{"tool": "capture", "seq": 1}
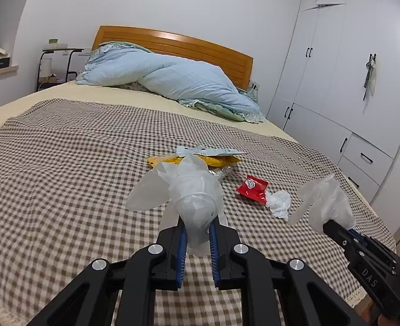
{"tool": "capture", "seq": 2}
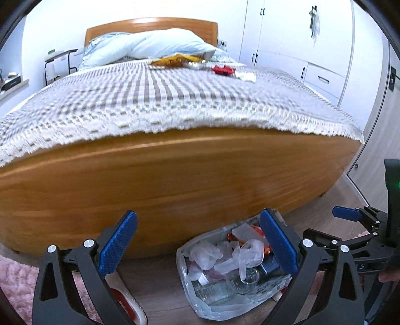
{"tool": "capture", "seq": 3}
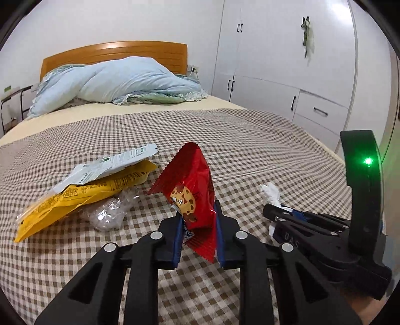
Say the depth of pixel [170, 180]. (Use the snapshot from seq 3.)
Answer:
114 millimetres
